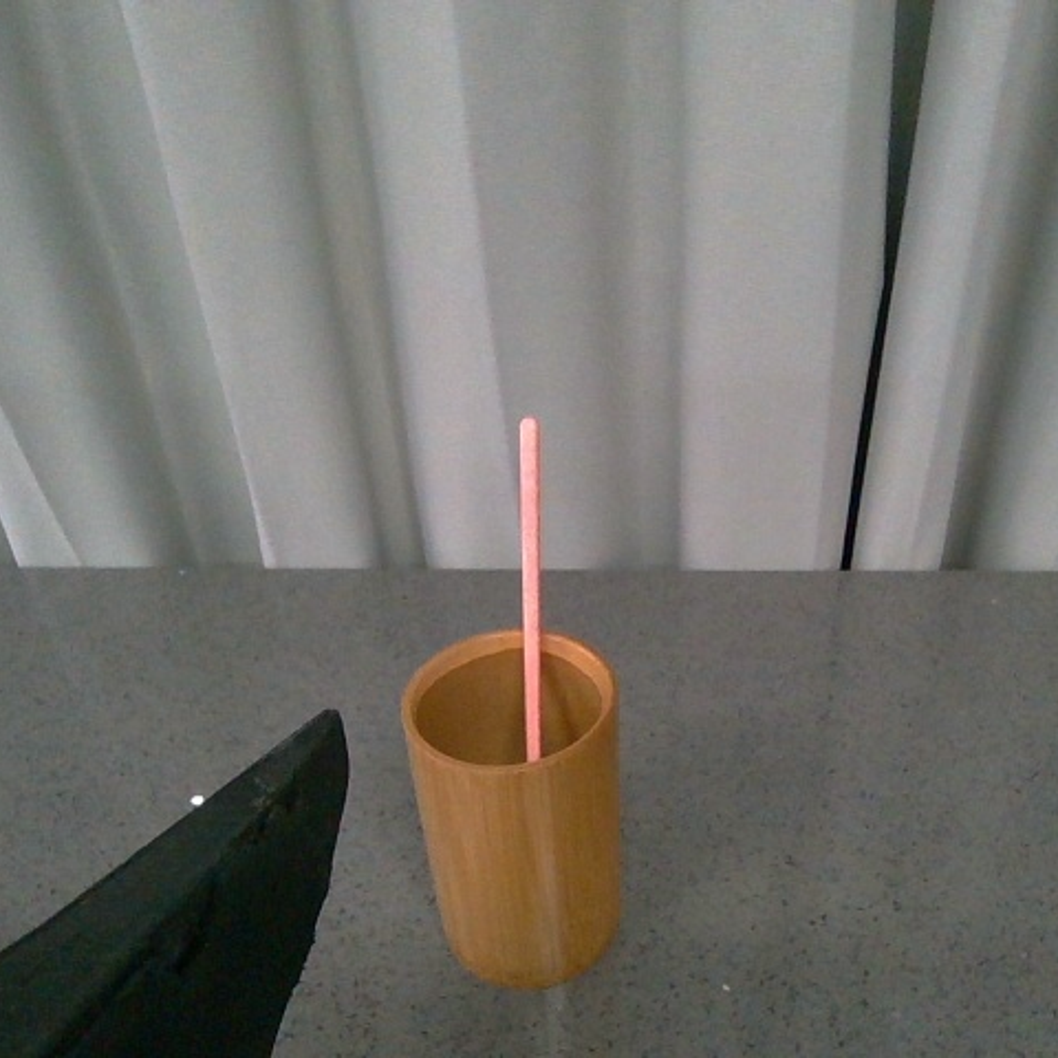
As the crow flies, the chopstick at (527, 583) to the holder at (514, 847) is 10.2 centimetres.
